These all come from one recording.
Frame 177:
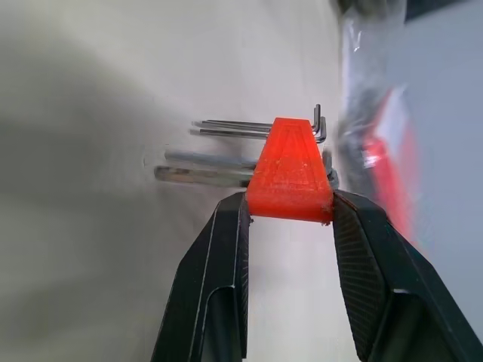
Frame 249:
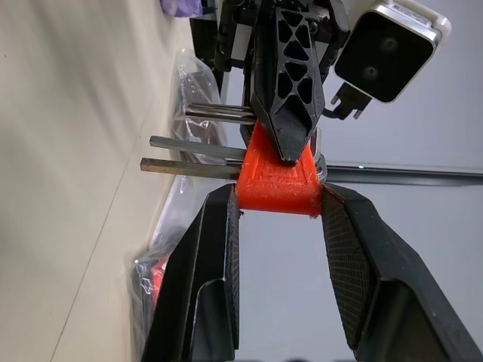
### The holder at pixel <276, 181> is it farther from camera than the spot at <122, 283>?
No.

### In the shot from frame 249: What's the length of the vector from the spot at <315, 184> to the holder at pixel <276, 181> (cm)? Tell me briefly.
approx 1.2 cm

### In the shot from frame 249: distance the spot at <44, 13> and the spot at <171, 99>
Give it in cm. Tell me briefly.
roughly 28.9 cm

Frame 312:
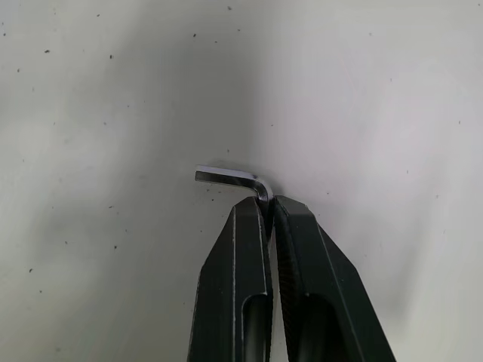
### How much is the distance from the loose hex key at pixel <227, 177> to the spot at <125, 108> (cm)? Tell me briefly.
Roughly 4.3 cm in a straight line.

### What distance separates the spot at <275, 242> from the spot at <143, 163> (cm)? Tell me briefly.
approx 5.2 cm

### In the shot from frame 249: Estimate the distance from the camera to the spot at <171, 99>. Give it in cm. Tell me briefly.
52.3 cm, roughly.

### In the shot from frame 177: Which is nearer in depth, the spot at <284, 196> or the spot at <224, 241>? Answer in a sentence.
It's the spot at <224, 241>.

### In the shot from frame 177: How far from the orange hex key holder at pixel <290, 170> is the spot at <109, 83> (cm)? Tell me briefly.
Straight line: 7.0 cm.

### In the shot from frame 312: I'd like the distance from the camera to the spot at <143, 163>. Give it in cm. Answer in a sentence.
The camera is 10.2 cm from the spot at <143, 163>.

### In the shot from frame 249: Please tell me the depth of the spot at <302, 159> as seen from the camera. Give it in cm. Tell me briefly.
Close to 10.2 cm.

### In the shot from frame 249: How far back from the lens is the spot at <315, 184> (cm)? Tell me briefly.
About 9.6 cm from the camera.

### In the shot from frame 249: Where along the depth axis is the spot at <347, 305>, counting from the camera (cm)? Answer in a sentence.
I'd estimate 7.2 cm.

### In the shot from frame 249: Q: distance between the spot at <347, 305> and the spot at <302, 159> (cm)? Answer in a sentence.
The distance is about 4.9 cm.

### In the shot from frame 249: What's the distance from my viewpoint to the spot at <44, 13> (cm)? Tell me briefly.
Approximately 23.7 cm.

